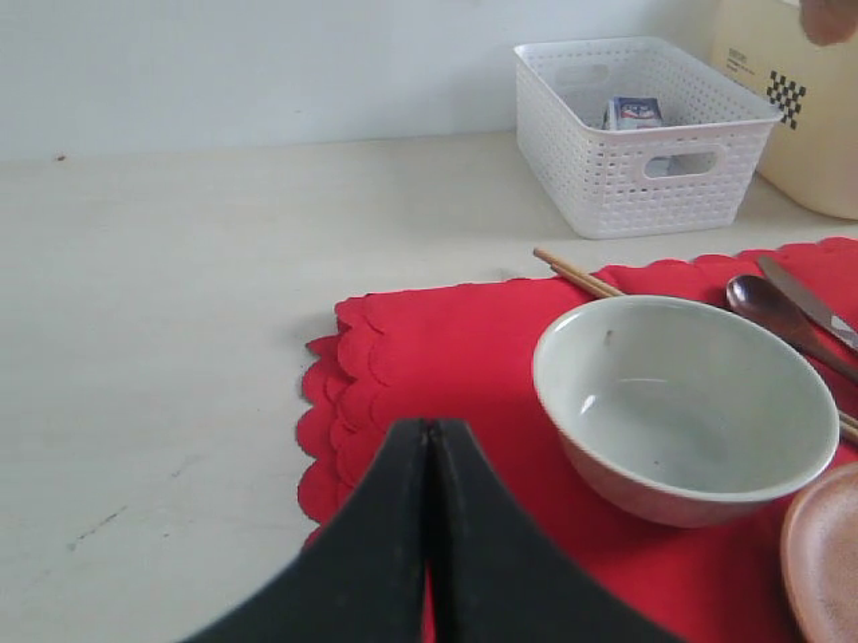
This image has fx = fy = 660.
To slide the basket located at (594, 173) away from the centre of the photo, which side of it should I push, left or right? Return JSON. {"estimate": "left"}
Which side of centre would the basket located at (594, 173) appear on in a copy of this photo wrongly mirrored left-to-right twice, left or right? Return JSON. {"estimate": "right"}
